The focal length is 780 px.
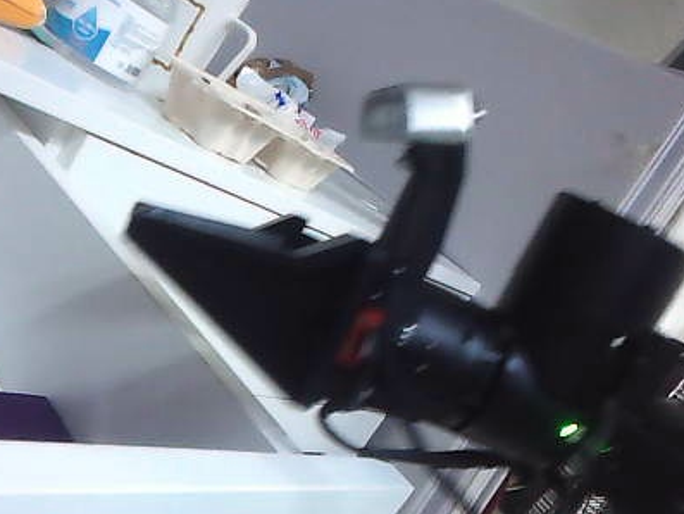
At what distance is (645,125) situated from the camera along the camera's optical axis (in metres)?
0.89

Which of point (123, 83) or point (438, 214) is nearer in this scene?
point (438, 214)

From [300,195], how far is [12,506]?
0.54 meters

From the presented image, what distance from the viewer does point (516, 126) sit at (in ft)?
3.17

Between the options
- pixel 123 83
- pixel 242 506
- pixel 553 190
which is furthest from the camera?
pixel 553 190

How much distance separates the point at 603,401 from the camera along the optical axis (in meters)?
0.30

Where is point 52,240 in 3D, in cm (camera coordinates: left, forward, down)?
(17.7, 47.0, -1.0)

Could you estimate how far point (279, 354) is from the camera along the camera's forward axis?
0.28 meters

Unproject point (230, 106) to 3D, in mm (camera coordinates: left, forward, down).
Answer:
(87, 605, -117)

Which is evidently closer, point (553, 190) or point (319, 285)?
point (319, 285)

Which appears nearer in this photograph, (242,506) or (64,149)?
(242,506)

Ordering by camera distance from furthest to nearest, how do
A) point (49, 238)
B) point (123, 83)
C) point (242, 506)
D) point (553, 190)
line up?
point (553, 190), point (123, 83), point (49, 238), point (242, 506)

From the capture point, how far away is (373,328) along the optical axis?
268 millimetres

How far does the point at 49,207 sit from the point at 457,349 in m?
0.30

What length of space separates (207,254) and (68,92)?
0.27m

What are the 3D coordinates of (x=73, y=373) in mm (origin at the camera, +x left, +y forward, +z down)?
(158, 450, 68)

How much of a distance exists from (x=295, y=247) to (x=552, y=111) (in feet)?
2.42

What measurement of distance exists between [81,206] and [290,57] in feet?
2.51

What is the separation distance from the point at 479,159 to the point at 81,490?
0.85m

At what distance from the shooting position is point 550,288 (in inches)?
11.56

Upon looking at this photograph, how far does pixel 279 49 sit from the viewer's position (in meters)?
1.19

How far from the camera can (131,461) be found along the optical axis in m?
0.21

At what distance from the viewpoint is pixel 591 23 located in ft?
6.66
